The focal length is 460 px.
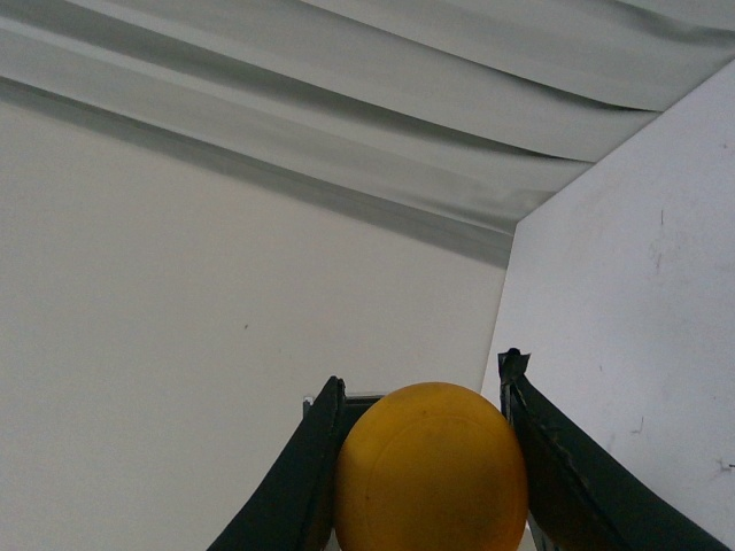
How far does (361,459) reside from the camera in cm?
7.7

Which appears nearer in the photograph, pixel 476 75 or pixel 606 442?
pixel 606 442

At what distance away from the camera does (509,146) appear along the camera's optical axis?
0.612 meters

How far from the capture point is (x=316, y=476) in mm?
70

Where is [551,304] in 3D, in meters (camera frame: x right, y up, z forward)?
(0.255, -0.033, 0.633)

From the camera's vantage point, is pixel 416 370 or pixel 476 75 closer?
pixel 476 75

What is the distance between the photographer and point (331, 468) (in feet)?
0.257

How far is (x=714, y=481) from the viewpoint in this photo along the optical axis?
12.57 inches

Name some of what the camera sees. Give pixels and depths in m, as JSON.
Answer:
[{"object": "yellow cap", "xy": [432, 471], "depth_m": 0.076}]

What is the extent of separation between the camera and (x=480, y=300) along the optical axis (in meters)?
0.860

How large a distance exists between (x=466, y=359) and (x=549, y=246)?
265mm

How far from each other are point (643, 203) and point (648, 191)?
0.014m

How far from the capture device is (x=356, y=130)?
0.637 metres

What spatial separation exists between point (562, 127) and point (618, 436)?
1.171 ft

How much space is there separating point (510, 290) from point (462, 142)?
0.953ft

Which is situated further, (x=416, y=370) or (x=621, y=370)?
(x=416, y=370)

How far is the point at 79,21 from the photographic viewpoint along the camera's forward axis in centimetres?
55.7

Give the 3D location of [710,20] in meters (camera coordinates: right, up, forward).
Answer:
(0.287, 0.219, 0.381)
